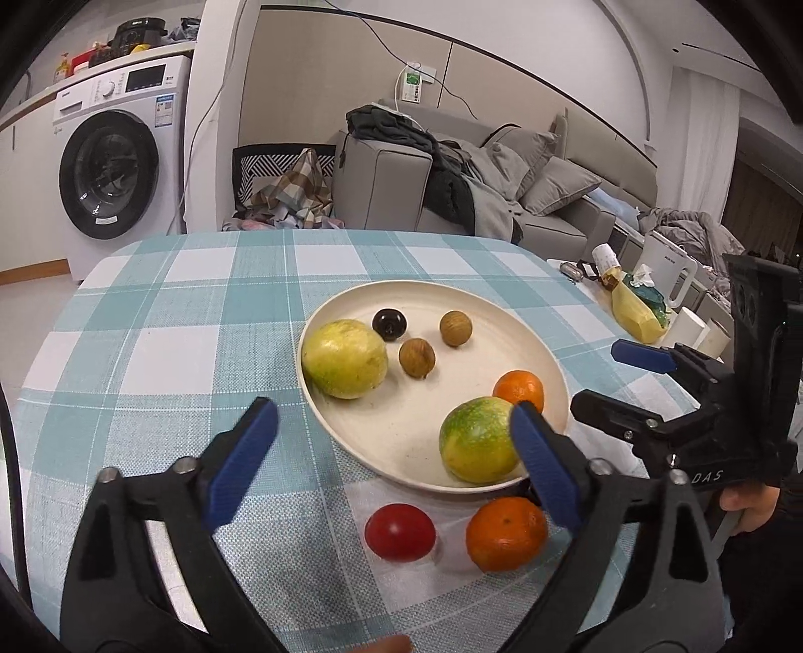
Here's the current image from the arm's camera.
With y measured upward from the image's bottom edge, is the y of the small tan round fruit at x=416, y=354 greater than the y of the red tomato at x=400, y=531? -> yes
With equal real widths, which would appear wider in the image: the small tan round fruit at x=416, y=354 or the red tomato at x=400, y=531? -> the red tomato
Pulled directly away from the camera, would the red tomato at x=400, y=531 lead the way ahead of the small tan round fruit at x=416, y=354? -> no
